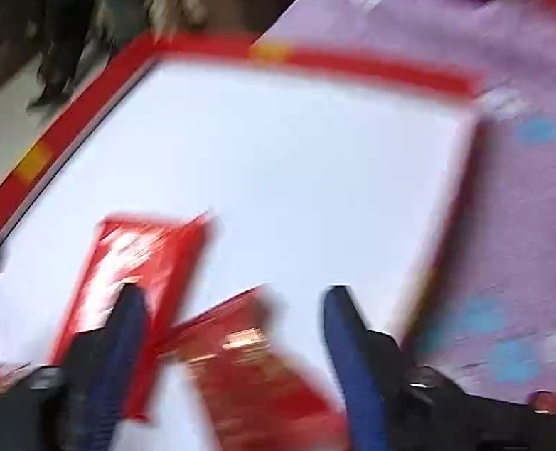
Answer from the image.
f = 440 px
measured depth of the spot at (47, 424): 65 mm.
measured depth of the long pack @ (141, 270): 201 mm.
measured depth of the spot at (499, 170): 212 mm.
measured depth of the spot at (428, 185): 210 mm.
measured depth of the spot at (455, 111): 230 mm.
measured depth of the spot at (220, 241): 221 mm.
